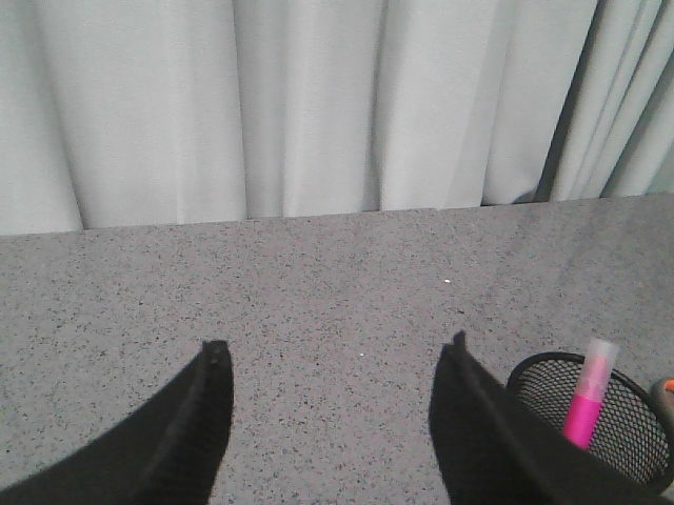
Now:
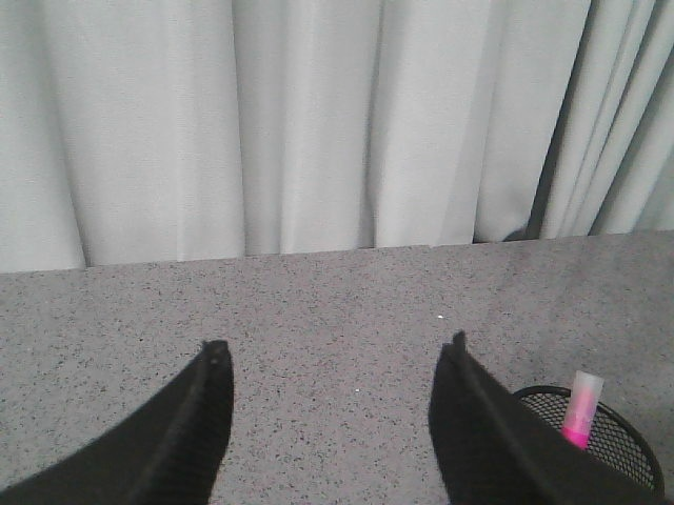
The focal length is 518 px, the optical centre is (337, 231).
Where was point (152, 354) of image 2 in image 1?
[152, 318]
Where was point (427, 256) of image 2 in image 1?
[433, 219]
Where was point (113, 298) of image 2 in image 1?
[111, 261]
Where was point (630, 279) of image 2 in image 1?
[642, 242]
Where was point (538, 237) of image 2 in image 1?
[548, 199]
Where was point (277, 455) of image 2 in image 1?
[280, 419]
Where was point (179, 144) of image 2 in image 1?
[175, 101]
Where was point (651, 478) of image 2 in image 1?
[666, 446]
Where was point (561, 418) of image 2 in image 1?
[573, 384]
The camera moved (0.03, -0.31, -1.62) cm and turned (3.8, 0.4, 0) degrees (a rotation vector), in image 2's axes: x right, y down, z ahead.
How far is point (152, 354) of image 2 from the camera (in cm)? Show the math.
In image 1: (152, 318)
Lens distortion: small
With the camera's turn undone = (152, 318) rotated by (-3.8, -0.4, 0) degrees = (145, 354)
Shift in x = 145 - 152 = -7 px, too small to triangulate
Estimated depth ~ 43.4 cm
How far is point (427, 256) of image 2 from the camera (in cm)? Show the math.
In image 1: (433, 219)
Lens distortion: small
With the camera's turn undone = (433, 219) rotated by (-3.8, -0.4, 0) degrees = (429, 253)
Shift in y = 253 - 256 = -3 px, too small to triangulate
Estimated depth ~ 61.0 cm
